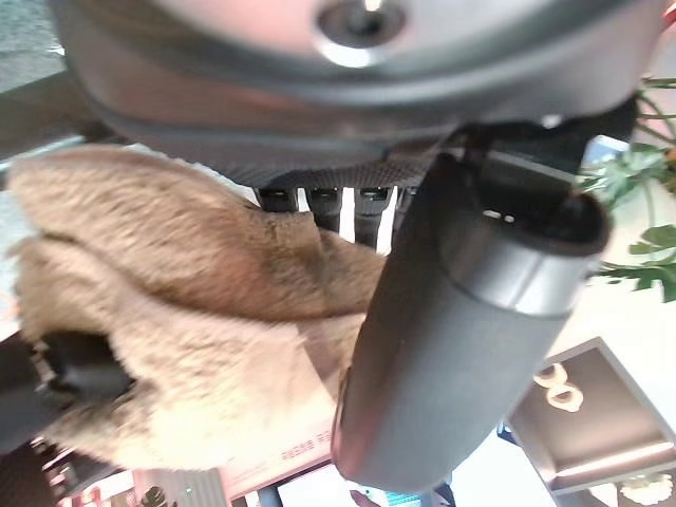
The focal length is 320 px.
Pixel (x=329, y=180): more than 170 millimeters from the lens or not? (Y/N)
N
For pixel (x=277, y=226) and pixel (x=515, y=372), which is farther from the camera? Tell me briefly.
It's pixel (x=277, y=226).
Could you tell me how far apart pixel (x=405, y=440) and pixel (x=305, y=223) really are, in millimetres? Tell me briefly.
It's about 77 millimeters.
Estimate depth: pixel (x=7, y=380). Use millimetres. Tell me briefly.
It's about 100 millimeters away.
what depth is pixel (x=305, y=223) at
Use millimetres. Tell me briefly.
118 millimeters from the camera.
Depth estimate for pixel (x=405, y=440), please. Use millimetres. Tell me briefly.
I'd estimate 76 millimeters.
What's the camera depth reading for pixel (x=341, y=429), in millimetres? Tell me briefly.
Close to 90 millimeters.
